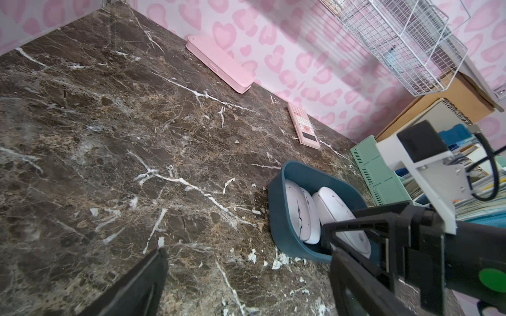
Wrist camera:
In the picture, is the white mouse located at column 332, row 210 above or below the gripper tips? In the picture, the white mouse located at column 332, row 210 is above the gripper tips.
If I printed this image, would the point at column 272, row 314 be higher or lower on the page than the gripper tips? In the image, the point at column 272, row 314 appears lower than the gripper tips.
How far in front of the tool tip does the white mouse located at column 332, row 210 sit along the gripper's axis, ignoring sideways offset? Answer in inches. Depth-wise, along the approach, the white mouse located at column 332, row 210 lies in front of the fingers by 4.2 inches.
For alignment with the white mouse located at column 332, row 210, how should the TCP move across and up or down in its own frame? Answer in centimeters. The sideways and vertical offset from the gripper's axis to the white mouse located at column 332, row 210 is 10.7 centimeters right and 6.7 centimeters down.
